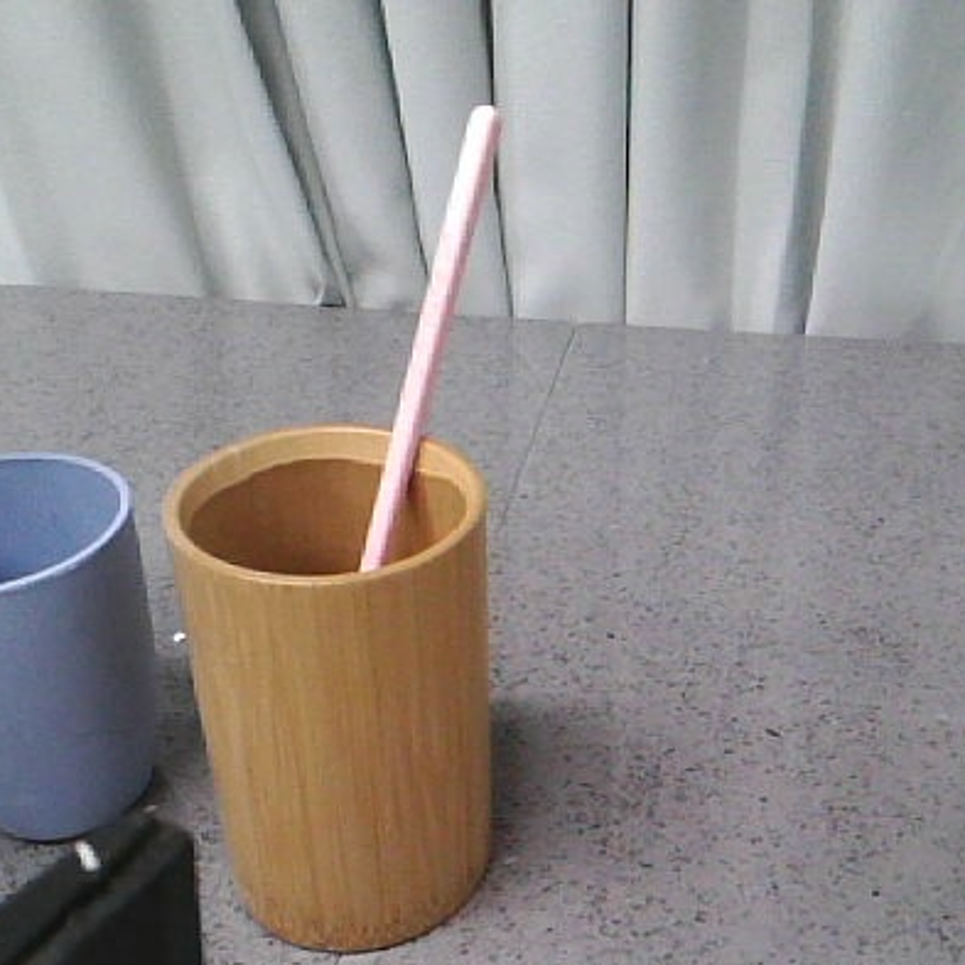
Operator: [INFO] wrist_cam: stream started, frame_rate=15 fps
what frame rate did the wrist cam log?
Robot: 15 fps
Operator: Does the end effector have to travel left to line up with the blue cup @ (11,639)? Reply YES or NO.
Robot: YES
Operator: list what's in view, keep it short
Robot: bamboo cup, pink stick, blue cup, speckled grey tabletop, pale curtain, dark gripper part
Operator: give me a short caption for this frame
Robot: Tabletop scene in front of a curtain
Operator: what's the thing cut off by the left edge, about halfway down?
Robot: It's a blue cup, only partly in frame.
